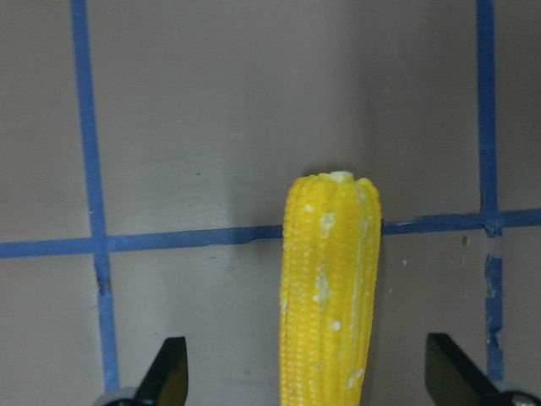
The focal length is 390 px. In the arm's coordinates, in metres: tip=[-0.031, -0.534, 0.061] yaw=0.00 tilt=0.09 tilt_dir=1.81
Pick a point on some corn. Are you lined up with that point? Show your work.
Corn: pixel (333, 211)
Going straight down, the gripper lands at: (299, 316)
Offset right in the picture ≈ 0.017 m
Offset up in the picture ≈ 0.053 m
Picture right, in the arm's axes = (cos(yaw), sin(yaw)) = (cos(0.00), sin(0.00)) = (1.000, 0.000)
Picture up, in the arm's axes = (-sin(yaw), cos(yaw)) = (0.000, 1.000)
Move = offset right * picture right + offset up * picture up = 0.017 * (1.000, 0.000) + 0.053 * (0.000, 1.000) = (0.017, 0.053) m
Goal = tip + move = (-0.031, -0.534) + (0.017, 0.053) = (-0.014, -0.481) m
Length of the move = sqrt(0.017^2 + 0.053^2) = 0.056 m
Lined up (within 0.02 m)? 0.056 >= 0.02, so no
